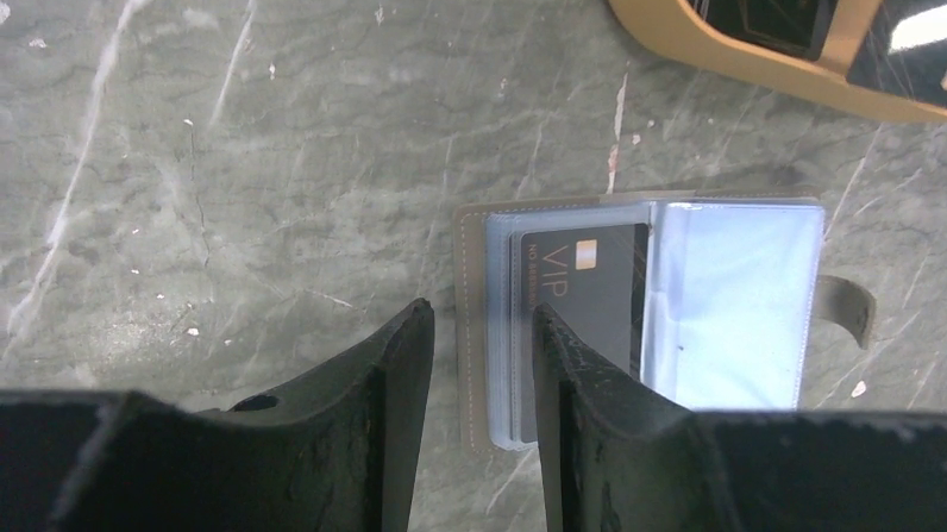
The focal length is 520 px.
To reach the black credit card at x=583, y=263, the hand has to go right.
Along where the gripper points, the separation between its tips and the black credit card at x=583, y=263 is 1.5 in.
